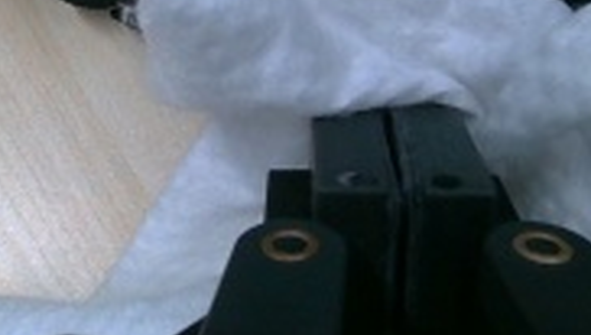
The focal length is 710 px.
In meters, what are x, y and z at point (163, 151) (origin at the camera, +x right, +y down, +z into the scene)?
(-0.025, -0.003, 0.135)

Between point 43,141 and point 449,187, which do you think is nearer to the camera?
point 449,187

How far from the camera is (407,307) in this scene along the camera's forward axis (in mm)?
77

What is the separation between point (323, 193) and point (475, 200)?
0.01 metres

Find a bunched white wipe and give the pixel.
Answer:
(349, 30)

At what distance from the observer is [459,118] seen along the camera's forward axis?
8.7 centimetres

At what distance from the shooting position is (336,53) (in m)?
0.09

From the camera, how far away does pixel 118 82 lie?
5.53 inches

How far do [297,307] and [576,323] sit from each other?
2.3 centimetres

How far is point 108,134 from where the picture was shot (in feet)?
0.45

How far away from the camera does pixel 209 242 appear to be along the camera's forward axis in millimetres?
103

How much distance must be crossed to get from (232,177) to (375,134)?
0.03 metres

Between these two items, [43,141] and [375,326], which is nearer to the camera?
[375,326]

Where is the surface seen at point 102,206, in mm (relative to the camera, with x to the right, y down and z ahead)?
(-35, 7, 131)

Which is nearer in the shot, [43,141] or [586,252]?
[586,252]

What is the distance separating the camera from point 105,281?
0.371 ft

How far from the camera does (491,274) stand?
0.221 feet

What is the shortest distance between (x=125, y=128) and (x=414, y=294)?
7.9 centimetres
